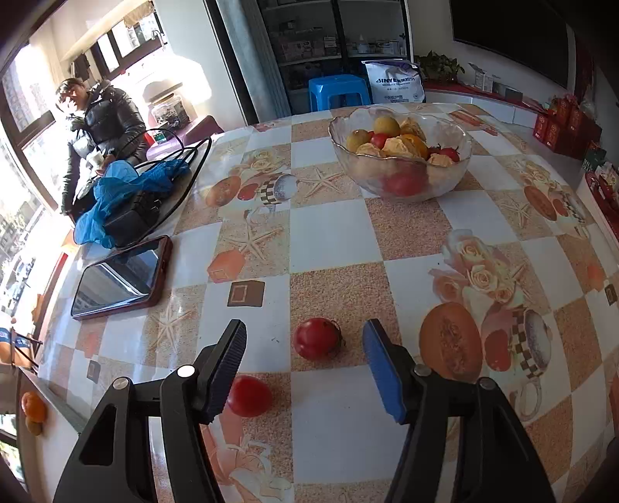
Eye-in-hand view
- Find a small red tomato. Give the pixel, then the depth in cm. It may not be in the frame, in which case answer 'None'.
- (317, 339), 11.1 centimeters
